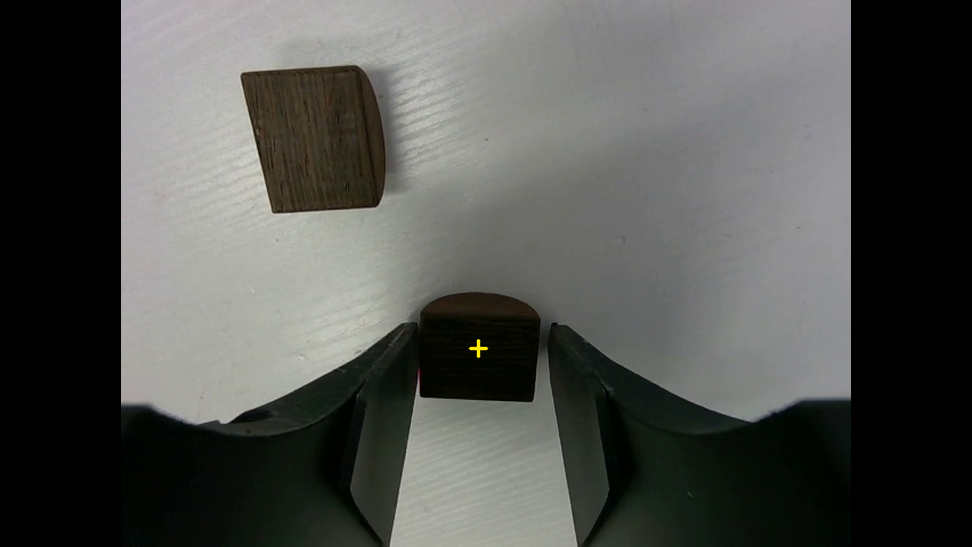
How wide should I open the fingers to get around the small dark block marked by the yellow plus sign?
About 35mm
